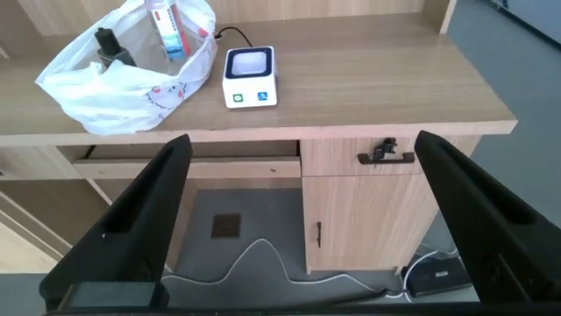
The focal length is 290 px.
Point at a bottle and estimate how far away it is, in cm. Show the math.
Pixel: (173, 43)
Opposite edges: (158, 31), (181, 23)
Size in pixels = √((181 − 158)² + (31 − 23)²) = 24 px
True size ≈ 4.7 cm
Distance = focal length × true size ÷ size in pixels = 290 × 4.7 ÷ 24 = 56.8 cm
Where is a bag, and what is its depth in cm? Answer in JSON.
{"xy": [119, 100], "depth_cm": 48.0}
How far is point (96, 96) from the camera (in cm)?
48.0
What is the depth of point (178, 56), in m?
0.606
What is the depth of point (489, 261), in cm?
7.9
